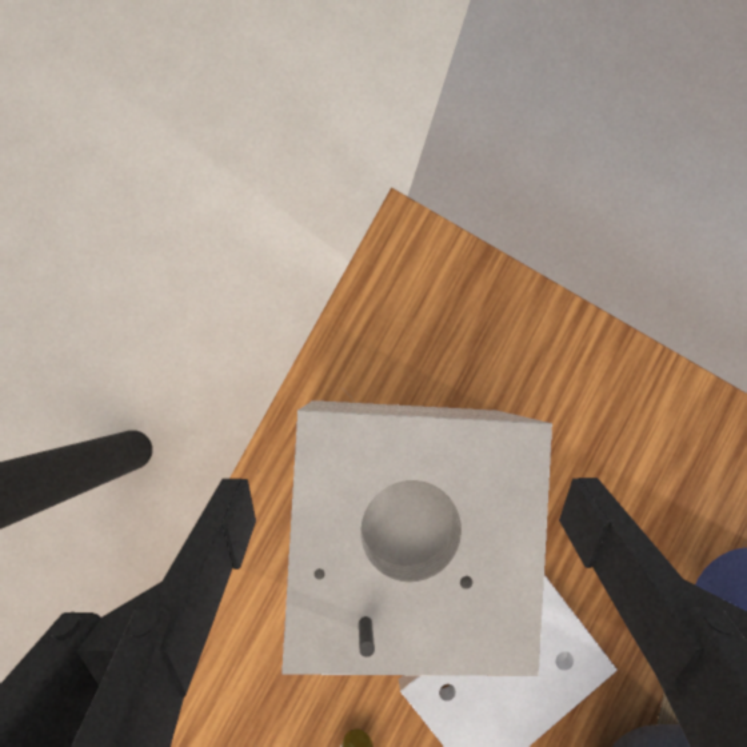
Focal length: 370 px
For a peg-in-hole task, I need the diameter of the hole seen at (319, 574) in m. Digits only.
0.005

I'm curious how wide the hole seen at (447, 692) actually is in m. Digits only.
0.010

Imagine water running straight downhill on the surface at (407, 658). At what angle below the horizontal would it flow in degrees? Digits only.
0

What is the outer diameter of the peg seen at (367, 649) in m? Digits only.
0.006

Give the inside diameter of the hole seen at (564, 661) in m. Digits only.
0.011

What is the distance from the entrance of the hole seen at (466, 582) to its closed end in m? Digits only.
0.005

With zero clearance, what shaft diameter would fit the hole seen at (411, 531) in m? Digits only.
0.044

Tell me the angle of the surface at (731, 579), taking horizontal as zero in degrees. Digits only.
90

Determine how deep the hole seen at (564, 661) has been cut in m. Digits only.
0.007

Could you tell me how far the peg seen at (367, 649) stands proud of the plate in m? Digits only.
0.015

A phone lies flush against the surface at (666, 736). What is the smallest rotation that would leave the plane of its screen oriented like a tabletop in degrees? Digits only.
58

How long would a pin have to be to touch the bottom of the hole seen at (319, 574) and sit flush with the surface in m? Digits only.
0.004

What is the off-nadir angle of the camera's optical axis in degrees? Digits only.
4

